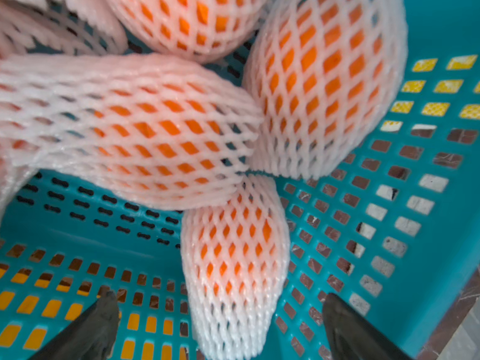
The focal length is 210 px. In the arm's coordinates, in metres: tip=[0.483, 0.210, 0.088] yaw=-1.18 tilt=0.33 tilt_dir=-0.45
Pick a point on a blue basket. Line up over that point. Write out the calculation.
Blue basket: pixel (457, 220)
Going straight down, the gripper lands at: (213, 280)
Gap right in the picture ≈ 0.101 m
Gap up in the picture ≈ 0.035 m
Picture right, in the arm's axes = (cos(yaw), sin(yaw)) = (cos(-1.18), sin(-1.18)) = (0.381, -0.925)
Picture up, in the arm's axes = (-sin(yaw), cos(yaw)) = (0.925, 0.381)
Move = gap right * picture right + gap up * picture up = 0.101 * (0.381, -0.925) + 0.035 * (0.925, 0.381) = (0.071, -0.080) m
Target = tip + move = (0.483, 0.210) + (0.071, -0.080) = (0.554, 0.130) m
Length of the move = sqrt(0.071^2 + (-0.080)^2) = 0.107 m
Lined up already (within 0.02 m)? 0.107 >= 0.02, so no
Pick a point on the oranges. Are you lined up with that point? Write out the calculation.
Oranges: pixel (231, 252)
Going straight down, the gripper lands at: (213, 280)
Gap right in the picture ≈ 0.010 m
Gap up in the picture ≈ 0.012 m
Picture right, in the arm's axes = (cos(yaw), sin(yaw)) = (cos(-1.18), sin(-1.18)) = (0.381, -0.925)
Picture up, in the arm's axes = (-sin(yaw), cos(yaw)) = (0.925, 0.381)
Move = gap right * picture right + gap up * picture up = 0.010 * (0.381, -0.925) + 0.012 * (0.925, 0.381) = (0.015, -0.005) m
Target = tip + move = (0.483, 0.210) + (0.015, -0.005) = (0.498, 0.205) m
Length of the move = sqrt(0.015^2 + (-0.005)^2) = 0.016 m
Lined up (within 0.02 m)? 0.016 < 0.02, so yes
